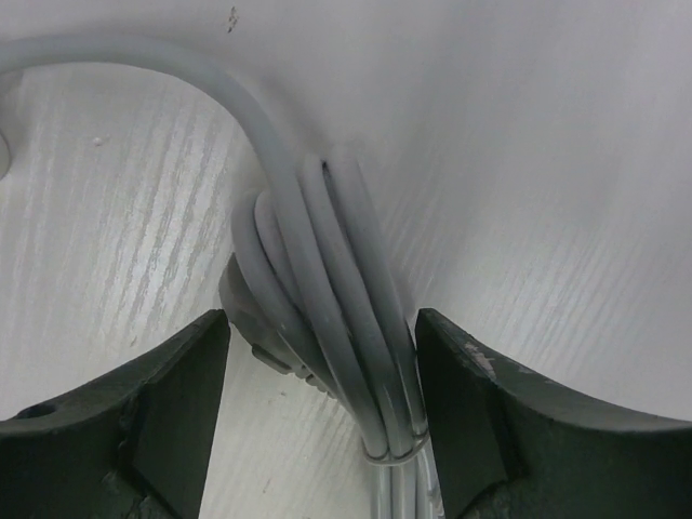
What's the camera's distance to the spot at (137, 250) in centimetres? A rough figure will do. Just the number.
15
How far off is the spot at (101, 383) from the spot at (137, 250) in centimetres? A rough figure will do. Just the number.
7
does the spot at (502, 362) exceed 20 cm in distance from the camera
No
